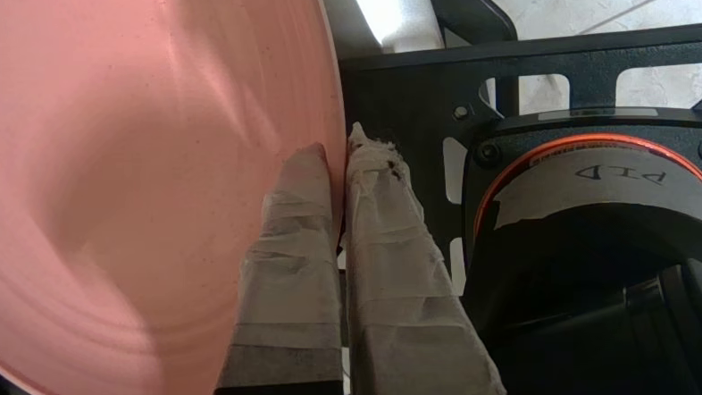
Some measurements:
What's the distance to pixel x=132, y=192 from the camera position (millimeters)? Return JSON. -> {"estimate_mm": 188}
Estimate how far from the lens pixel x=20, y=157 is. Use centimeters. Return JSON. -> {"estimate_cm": 19}
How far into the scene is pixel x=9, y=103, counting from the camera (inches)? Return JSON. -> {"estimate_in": 7}
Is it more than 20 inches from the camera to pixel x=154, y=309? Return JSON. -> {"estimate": false}
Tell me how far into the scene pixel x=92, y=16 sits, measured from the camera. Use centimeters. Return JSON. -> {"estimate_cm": 17}
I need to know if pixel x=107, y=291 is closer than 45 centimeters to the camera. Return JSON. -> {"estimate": true}
